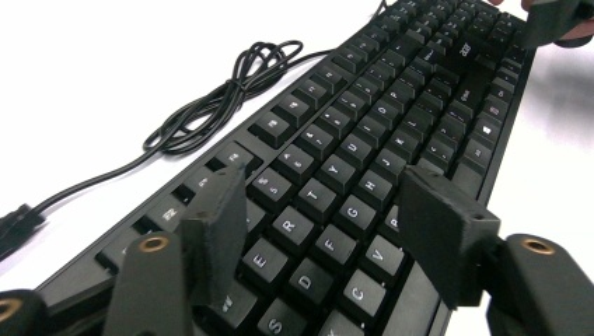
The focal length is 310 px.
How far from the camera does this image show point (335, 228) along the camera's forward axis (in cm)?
13.2

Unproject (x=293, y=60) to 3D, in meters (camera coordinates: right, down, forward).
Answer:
(-0.003, -0.076, 0.215)

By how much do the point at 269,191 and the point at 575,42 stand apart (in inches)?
11.60

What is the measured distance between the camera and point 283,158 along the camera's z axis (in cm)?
14.7

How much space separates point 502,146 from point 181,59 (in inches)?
8.64

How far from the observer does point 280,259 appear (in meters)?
0.12

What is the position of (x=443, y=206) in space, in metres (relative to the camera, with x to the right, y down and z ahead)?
(0.036, 0.009, 0.075)

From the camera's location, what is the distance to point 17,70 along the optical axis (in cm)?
18.1

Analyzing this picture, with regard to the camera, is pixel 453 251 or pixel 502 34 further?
pixel 502 34

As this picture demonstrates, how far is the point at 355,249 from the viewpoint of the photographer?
0.424 ft

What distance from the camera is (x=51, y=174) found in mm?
146

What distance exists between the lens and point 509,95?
218mm

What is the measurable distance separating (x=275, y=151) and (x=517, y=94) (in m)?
0.20

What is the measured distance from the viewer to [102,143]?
0.527 feet

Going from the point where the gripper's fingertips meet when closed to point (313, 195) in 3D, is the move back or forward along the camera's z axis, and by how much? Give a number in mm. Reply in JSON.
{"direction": "forward", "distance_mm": 25}

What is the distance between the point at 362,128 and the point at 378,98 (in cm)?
3.8

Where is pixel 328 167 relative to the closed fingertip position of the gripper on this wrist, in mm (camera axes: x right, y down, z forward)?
(6, -8, 36)

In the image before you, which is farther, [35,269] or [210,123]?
[210,123]

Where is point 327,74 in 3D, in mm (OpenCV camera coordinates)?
(19, -58, 190)

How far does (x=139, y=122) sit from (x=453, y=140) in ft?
0.60

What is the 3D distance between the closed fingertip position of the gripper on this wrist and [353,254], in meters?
0.04

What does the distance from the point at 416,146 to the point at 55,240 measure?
7.11 inches

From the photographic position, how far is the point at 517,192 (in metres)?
0.19

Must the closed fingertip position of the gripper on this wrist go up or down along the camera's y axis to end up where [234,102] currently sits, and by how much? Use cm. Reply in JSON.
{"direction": "up", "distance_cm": 4.6}

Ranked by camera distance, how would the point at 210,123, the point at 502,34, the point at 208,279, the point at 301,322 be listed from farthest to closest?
the point at 502,34
the point at 210,123
the point at 301,322
the point at 208,279

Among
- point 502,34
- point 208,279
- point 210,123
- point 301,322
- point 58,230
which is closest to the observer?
point 208,279

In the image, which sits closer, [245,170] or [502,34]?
[245,170]
